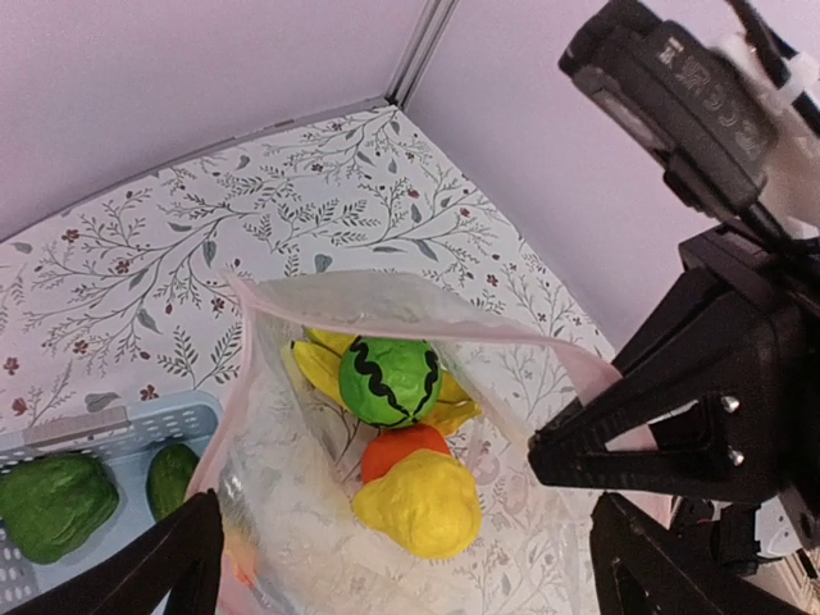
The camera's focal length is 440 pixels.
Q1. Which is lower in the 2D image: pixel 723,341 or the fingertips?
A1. the fingertips

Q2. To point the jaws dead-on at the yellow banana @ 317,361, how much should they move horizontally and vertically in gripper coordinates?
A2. left by 7.3 centimeters, then down by 10.5 centimeters

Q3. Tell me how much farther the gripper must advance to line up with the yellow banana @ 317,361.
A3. approx. 22.9 centimeters

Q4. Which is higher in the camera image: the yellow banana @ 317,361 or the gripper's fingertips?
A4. the yellow banana @ 317,361

